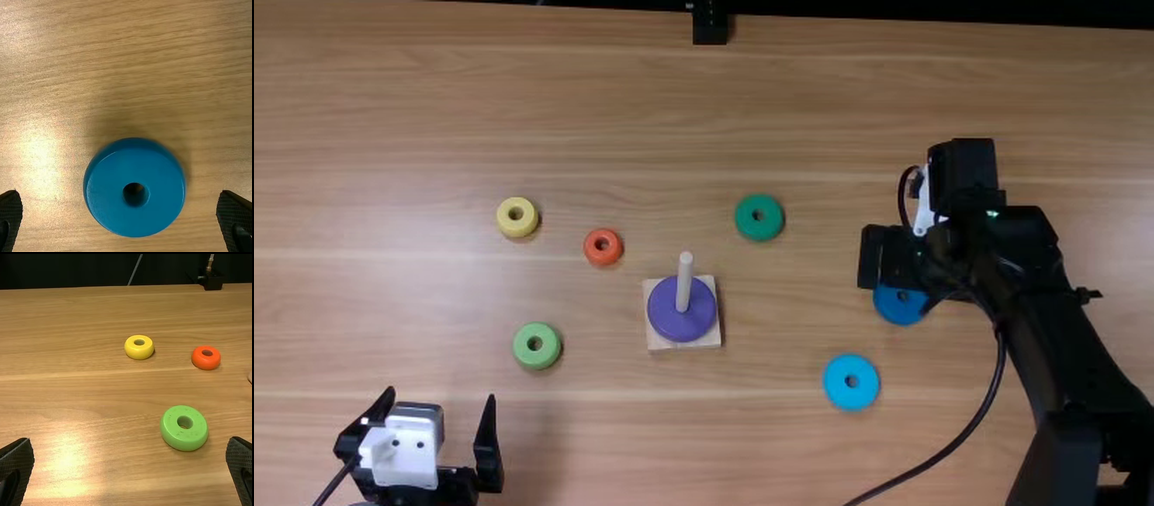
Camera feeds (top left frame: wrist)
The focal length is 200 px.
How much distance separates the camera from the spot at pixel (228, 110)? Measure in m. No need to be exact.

The spot at pixel (228, 110) sits about 0.14m away.

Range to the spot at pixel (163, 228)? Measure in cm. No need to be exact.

It's 13cm away.

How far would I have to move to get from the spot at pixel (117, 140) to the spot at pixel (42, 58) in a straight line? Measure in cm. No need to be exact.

About 7cm.

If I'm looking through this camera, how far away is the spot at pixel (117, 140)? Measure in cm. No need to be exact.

Maybe 14cm.

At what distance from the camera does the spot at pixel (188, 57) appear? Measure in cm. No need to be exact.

Approximately 13cm.

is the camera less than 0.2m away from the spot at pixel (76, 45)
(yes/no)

yes

